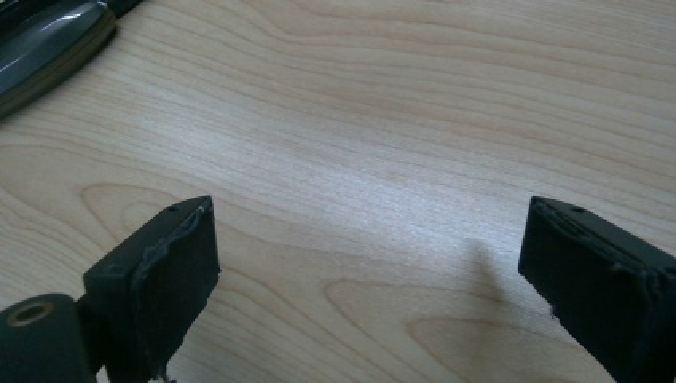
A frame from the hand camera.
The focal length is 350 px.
[request] What is the depth value of the surface at (129, 29)?
[reply] 15.9 cm
[request] Please tell me the depth of the surface at (482, 343) as seen from the camera.
[reply] 10.5 cm
[request] Is the surface at (670, 166) nearer than 6.9 cm to the camera or not?
[reply] no
[request] Camera distance of the surface at (21, 268)?
[reply] 12.3 cm
[request] So how far away from us is the surface at (386, 272) in this picture?
[reply] 11.5 cm
[request] What's the range from the camera to the surface at (573, 343)?
[reply] 10.4 cm
[request] Please estimate how far the surface at (482, 343) lies from the surface at (573, 343).
[reply] 2.7 cm
[request] At what distance from the camera does the surface at (397, 304) appear?
[reply] 11.1 cm
